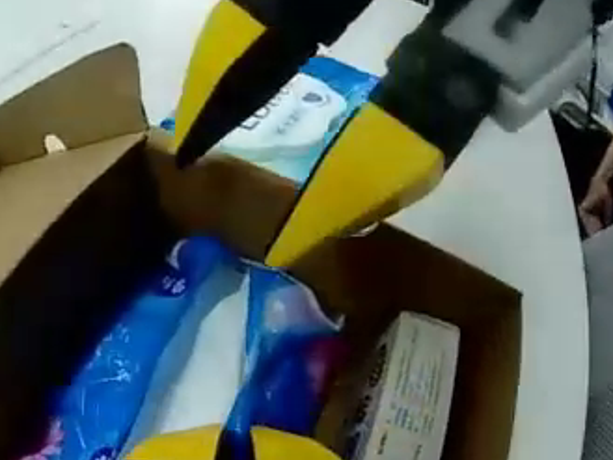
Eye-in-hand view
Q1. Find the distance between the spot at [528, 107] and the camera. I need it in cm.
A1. 7.3 cm.

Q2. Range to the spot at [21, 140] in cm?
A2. 17.5 cm.

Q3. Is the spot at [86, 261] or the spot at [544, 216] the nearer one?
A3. The spot at [86, 261].

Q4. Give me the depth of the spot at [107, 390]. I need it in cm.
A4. 11.4 cm.

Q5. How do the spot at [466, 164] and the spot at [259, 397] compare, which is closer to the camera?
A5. The spot at [259, 397].

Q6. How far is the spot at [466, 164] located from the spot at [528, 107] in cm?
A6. 26.7 cm.

